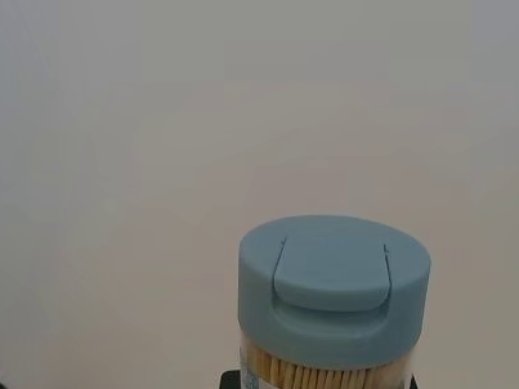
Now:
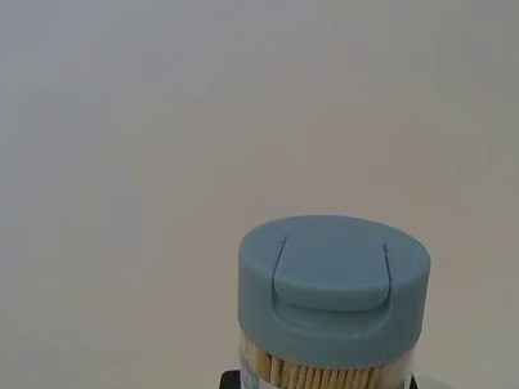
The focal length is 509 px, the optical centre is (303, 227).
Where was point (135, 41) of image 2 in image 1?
[365, 112]
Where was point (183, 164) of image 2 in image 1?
[356, 215]
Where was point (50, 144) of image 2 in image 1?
[265, 161]
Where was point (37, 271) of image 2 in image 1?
[205, 251]
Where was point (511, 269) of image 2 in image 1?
out of view
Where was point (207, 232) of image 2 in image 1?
hidden
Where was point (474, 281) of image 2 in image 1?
out of view
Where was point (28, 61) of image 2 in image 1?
[281, 96]
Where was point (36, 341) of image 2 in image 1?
[174, 305]
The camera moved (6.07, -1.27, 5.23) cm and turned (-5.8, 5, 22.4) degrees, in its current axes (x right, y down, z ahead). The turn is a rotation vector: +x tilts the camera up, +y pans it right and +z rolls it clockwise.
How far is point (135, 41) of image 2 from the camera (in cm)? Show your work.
In image 1: (365, 112)
Lens distortion: small
Without the rotation = (365, 112) rotated by (5.8, -5, -22.4) degrees = (263, 51)
Shift in x = 263 - 135 = 128 px
Pixels from centre = 263 - 303 = -40 px
Depth = (focal length × move right - pixels from centre × move ahead) / shift = (509 × 6.07 - (-40) × 5.23) / 128 = (3089.63 - (-209.2)) / 128 = 3298.83 / 128 = 25.8 cm
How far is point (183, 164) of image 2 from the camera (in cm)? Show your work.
In image 1: (356, 215)
Lens distortion: small
Without the rotation = (356, 215) rotated by (5.8, -5, -22.4) degrees = (294, 154)
Shift in x = 294 - 183 = 111 px
Pixels from centre = 294 - 303 = -9 px
Depth = (focal length × move right - pixels from centre × move ahead) / shift = (509 × 6.07 - (-9) × 5.23) / 111 = (3089.63 - (-47.07)) / 111 = 3136.7 / 111 = 28.3 cm
